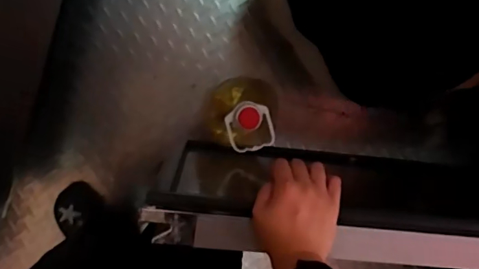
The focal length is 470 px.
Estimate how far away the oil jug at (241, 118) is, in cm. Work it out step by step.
Edge pixels: (241, 76), (241, 152)
Actual size ≈ 16.8 cm
Size in the image = 152 - 76 = 76 px
Depth = focal length * actual size / size in the image = 470 * 16.8 / 76 = 103.9 cm
